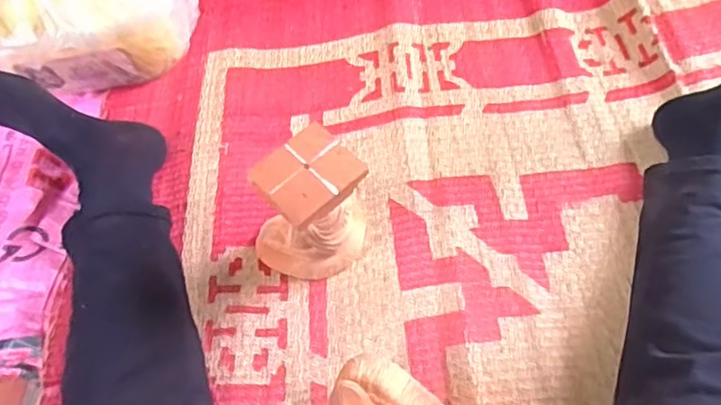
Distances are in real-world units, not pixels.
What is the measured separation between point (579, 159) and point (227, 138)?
0.414m

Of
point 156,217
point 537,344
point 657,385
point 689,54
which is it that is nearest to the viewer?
point 657,385

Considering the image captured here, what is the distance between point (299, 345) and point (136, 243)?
0.618 ft

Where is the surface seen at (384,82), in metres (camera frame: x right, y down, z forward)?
(0.032, -0.152, 0.761)

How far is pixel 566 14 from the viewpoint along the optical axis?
2.544 ft

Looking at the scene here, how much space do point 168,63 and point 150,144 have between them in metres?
0.138

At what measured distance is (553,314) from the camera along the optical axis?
1.985ft

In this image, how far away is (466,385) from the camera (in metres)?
0.575

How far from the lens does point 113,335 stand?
1.807 feet

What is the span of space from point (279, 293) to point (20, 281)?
0.268 m

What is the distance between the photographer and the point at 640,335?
1.757ft

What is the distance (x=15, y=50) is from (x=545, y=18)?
0.642 metres

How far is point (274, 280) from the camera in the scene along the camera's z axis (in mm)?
646

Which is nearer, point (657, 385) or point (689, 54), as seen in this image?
point (657, 385)

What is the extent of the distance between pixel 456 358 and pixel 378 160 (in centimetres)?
24.3

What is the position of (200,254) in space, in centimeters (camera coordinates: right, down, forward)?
(-16.8, 5.4, 66.7)

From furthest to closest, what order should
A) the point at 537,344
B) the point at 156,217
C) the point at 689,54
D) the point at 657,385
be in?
the point at 689,54 > the point at 156,217 > the point at 537,344 > the point at 657,385

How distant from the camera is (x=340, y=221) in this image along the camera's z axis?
585mm

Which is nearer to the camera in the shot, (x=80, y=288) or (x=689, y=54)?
(x=80, y=288)

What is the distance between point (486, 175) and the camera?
0.687m

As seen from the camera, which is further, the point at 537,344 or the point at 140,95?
the point at 140,95

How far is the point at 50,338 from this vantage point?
0.633 metres

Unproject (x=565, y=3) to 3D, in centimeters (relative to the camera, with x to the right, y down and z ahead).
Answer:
(27.9, -27.0, 78.9)
